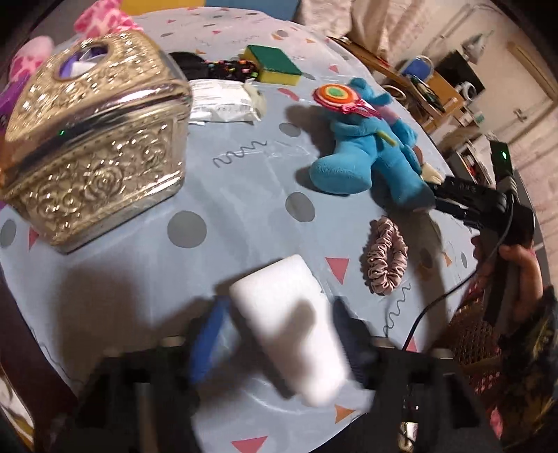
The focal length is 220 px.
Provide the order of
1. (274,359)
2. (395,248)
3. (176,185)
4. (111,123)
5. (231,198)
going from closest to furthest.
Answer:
(111,123), (274,359), (176,185), (231,198), (395,248)

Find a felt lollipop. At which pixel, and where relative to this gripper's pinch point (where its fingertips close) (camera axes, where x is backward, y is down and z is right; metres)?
(334, 95), offset (-0.075, -0.213, 0.070)

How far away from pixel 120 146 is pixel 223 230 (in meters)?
0.100

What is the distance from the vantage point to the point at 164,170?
121mm

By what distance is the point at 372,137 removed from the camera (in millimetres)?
210

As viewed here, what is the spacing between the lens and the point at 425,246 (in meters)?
0.248

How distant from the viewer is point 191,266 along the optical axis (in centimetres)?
14.3

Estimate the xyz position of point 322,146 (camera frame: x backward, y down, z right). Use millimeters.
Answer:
(-246, -122, 58)

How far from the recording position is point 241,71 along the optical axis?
0.735 ft

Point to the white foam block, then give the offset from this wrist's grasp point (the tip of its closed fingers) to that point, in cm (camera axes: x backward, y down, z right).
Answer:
(289, 324), offset (0.3, 1.6, 0.8)

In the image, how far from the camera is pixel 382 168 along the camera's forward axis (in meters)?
0.231

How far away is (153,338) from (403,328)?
0.229 m

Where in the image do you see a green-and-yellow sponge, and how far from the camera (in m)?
[274, 64], 0.250 m

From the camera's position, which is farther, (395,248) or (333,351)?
(395,248)

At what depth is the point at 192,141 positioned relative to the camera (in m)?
0.183

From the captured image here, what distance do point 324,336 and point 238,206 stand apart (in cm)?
12.1

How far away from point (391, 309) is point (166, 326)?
0.661 ft

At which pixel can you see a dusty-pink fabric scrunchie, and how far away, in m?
(385,254), 0.193 m

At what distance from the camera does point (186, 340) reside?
0.245ft

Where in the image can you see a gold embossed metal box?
(93, 146)

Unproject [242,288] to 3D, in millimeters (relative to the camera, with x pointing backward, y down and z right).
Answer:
(-131, 28, -21)

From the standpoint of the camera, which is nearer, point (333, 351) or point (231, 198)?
point (333, 351)

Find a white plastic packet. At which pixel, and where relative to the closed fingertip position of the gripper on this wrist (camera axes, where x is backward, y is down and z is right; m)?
(223, 101), offset (-0.058, -0.187, -0.057)
